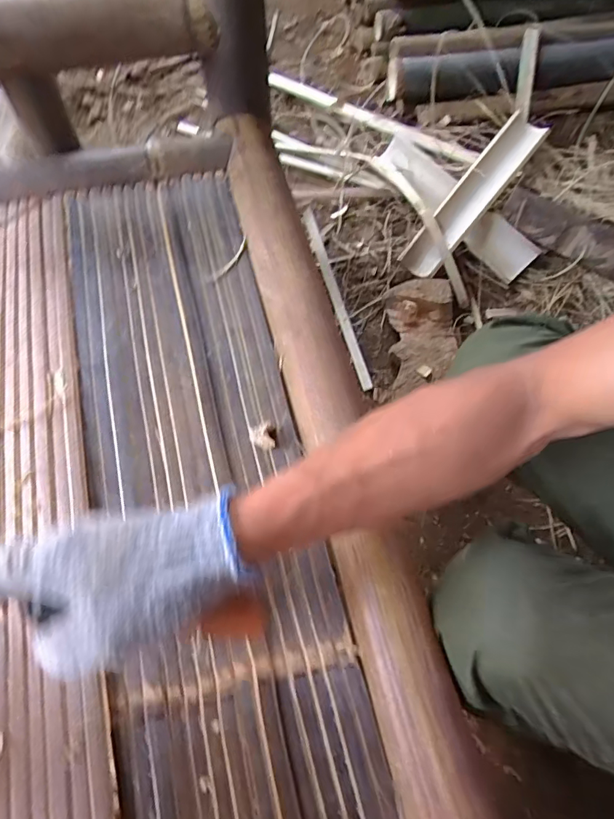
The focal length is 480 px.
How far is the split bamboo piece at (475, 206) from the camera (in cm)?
85.4
